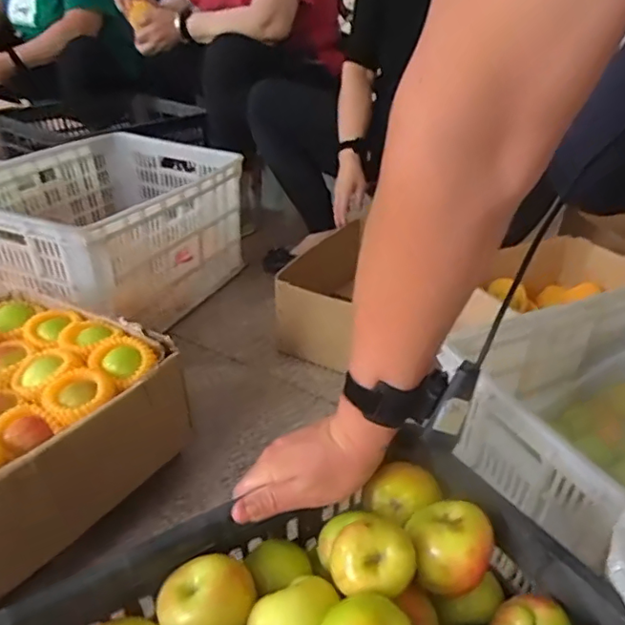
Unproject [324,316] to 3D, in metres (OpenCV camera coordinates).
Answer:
(0.025, 0.010, 0.993)

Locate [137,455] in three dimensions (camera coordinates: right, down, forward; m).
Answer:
(-0.217, 0.182, 0.697)

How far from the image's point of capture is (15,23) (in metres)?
1.986

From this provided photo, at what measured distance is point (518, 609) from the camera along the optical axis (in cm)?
37.5

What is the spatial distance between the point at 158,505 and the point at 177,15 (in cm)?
119.6

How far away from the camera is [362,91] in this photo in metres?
1.263

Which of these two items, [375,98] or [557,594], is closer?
[557,594]

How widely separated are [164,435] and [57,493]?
148 mm

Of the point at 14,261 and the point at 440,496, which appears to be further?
the point at 14,261

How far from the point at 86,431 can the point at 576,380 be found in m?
0.693

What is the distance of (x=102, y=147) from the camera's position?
1.343 m

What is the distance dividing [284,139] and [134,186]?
1.268 feet

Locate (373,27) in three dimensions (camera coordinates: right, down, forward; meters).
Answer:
(0.144, -0.641, 1.298)

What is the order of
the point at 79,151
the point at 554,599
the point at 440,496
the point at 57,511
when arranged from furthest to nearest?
the point at 79,151 → the point at 57,511 → the point at 440,496 → the point at 554,599

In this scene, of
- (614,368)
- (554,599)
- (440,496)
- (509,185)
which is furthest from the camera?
(614,368)

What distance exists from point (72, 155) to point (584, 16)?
1257 mm

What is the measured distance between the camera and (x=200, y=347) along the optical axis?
109.2 centimetres

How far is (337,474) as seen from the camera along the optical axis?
410mm

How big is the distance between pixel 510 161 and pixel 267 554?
0.338m

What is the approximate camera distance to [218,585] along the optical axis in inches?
14.48

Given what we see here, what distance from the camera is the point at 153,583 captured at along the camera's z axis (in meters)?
0.395

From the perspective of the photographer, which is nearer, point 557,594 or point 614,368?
point 557,594

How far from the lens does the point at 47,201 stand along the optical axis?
1.269m
